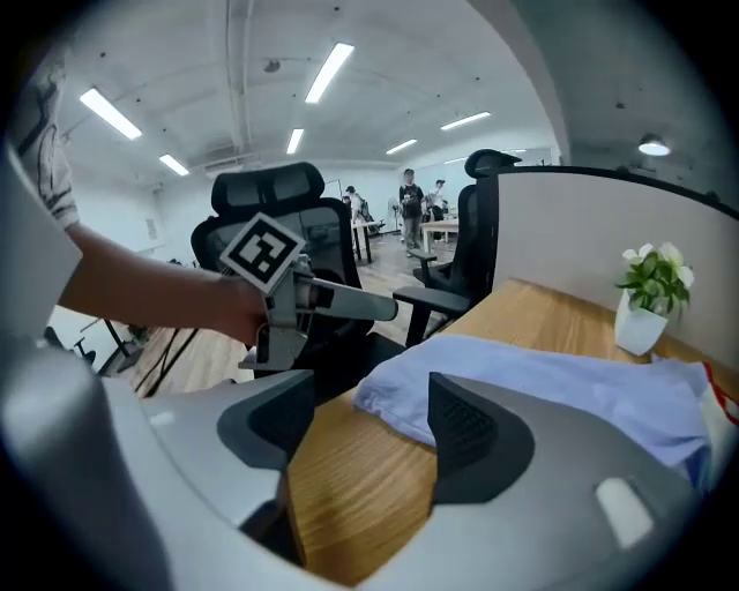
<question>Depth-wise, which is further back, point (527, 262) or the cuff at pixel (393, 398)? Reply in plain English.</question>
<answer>Probably point (527, 262).</answer>
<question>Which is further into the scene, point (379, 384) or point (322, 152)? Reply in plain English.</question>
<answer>I think point (322, 152).</answer>
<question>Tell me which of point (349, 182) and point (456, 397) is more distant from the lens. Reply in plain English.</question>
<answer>It's point (349, 182).</answer>
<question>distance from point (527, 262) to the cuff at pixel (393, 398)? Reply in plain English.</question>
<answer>That's roughly 39.2cm.</answer>
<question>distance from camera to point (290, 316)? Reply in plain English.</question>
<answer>15.1cm or so.</answer>
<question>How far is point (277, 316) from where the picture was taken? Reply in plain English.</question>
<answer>Roughly 14.8cm from the viewpoint.</answer>
